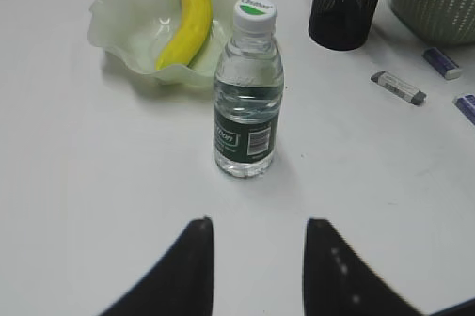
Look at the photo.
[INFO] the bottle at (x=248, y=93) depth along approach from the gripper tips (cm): 24.8
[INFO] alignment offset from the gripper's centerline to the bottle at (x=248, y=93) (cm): left 0.4, down 2.9
